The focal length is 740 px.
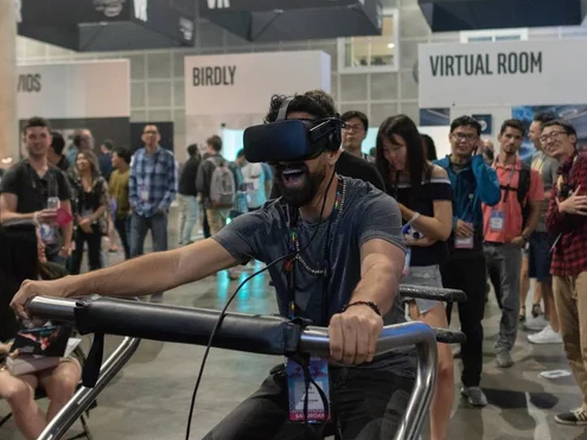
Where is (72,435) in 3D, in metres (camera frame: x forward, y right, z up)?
(3.68, -1.07, -1.05)

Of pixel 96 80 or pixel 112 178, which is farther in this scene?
pixel 96 80

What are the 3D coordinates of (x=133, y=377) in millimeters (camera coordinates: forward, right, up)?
(4783, -1018, -1004)

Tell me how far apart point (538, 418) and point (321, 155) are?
272 centimetres

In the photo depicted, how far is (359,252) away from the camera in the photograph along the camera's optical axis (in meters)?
1.93

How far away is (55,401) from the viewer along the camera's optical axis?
3286 millimetres

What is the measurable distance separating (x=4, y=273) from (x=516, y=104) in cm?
767

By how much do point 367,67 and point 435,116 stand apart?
11.3m

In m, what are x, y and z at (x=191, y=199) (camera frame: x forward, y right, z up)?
(10.67, -1.45, 0.29)

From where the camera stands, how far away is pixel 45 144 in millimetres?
4991

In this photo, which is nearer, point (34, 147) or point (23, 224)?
point (23, 224)

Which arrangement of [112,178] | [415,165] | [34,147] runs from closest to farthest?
1. [415,165]
2. [34,147]
3. [112,178]

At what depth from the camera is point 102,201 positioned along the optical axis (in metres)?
7.02

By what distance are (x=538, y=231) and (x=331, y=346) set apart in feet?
16.0

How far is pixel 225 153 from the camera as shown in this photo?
11797 mm

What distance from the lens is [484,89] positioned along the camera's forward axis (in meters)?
9.55

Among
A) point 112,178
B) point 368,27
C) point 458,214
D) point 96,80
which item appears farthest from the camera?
point 368,27

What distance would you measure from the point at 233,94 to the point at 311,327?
1014 cm

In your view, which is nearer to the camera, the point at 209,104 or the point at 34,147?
the point at 34,147

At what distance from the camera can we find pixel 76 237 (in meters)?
7.05

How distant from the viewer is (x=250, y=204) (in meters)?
10.1

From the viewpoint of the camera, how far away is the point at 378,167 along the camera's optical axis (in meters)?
3.59

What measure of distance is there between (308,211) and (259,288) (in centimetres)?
601
